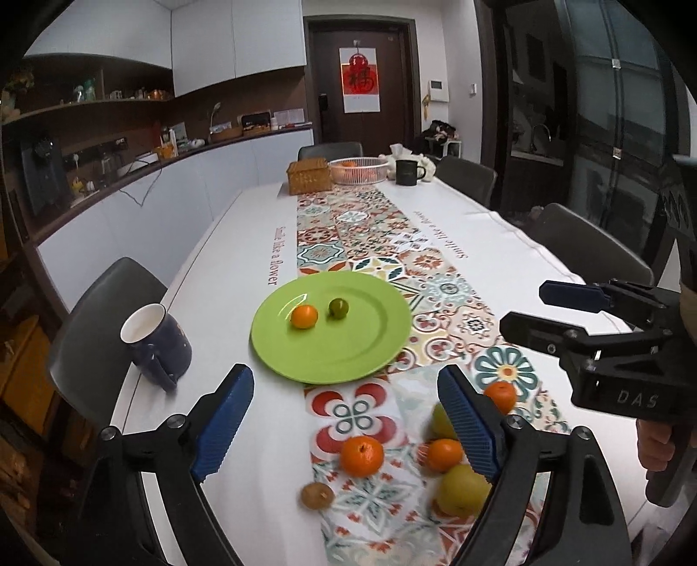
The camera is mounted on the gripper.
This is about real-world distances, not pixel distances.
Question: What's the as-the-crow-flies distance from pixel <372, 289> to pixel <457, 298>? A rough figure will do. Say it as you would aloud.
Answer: fourteen centimetres

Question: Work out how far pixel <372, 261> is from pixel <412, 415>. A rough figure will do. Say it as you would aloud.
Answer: thirty-two centimetres

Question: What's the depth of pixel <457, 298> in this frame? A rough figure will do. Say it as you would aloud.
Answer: forty centimetres

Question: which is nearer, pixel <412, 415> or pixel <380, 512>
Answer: pixel <380, 512>

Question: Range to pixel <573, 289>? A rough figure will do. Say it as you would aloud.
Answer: fourteen centimetres

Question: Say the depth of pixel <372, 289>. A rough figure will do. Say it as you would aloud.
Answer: forty-one centimetres

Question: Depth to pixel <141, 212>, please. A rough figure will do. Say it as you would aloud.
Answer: ninety-five centimetres

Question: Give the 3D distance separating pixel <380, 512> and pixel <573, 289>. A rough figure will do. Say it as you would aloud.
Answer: twenty-four centimetres

